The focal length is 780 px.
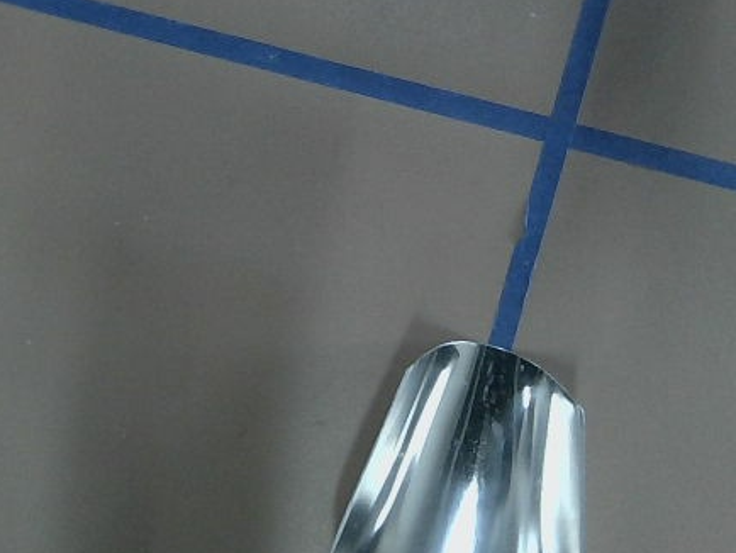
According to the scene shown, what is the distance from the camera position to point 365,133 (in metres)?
0.316

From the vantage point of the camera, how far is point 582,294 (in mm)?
319

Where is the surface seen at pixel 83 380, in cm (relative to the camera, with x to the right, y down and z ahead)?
(-11.8, 4.3, 32.1)

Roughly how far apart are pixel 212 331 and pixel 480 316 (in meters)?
0.110

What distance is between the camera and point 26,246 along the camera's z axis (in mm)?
318

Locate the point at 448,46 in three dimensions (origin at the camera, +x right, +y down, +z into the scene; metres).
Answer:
(0.032, -0.091, 0.313)

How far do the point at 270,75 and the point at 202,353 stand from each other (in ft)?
0.381

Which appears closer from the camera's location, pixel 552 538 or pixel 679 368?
pixel 552 538

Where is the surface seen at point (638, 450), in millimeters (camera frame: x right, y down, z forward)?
(111, 71, 324)

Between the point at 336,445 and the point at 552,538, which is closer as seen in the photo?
the point at 552,538

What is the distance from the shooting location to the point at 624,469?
1.063ft

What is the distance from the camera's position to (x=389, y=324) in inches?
12.61

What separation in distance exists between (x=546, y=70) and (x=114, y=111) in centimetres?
17.4

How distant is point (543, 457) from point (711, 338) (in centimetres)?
8.6

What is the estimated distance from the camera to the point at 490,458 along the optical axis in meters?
0.300

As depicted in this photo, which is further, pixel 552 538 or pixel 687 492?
pixel 687 492

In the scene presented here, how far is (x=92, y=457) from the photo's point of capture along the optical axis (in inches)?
12.70

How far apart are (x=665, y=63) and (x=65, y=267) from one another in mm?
254

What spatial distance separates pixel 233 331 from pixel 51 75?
127 mm

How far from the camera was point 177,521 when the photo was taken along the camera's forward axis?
0.324m

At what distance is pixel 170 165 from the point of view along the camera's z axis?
1.038 ft
